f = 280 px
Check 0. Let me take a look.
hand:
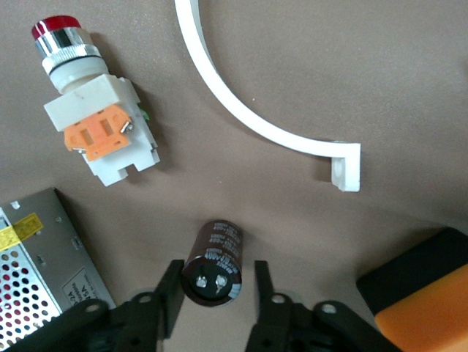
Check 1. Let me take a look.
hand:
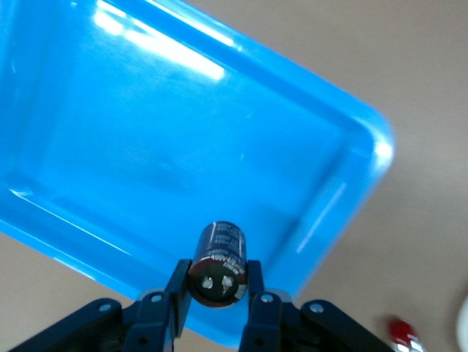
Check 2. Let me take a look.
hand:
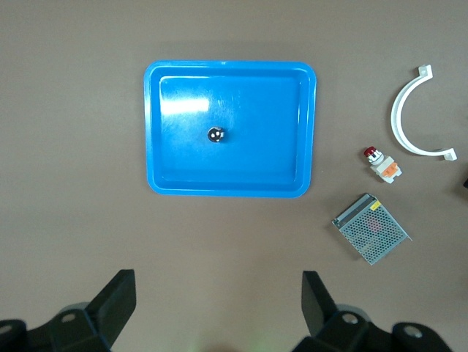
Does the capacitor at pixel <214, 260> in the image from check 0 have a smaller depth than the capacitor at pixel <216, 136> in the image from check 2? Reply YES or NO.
YES
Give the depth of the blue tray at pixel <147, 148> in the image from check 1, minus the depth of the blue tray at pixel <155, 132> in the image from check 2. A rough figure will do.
-31 cm
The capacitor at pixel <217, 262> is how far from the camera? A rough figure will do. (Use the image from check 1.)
14 cm
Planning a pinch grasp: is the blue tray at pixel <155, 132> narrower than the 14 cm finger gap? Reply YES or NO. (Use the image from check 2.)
NO
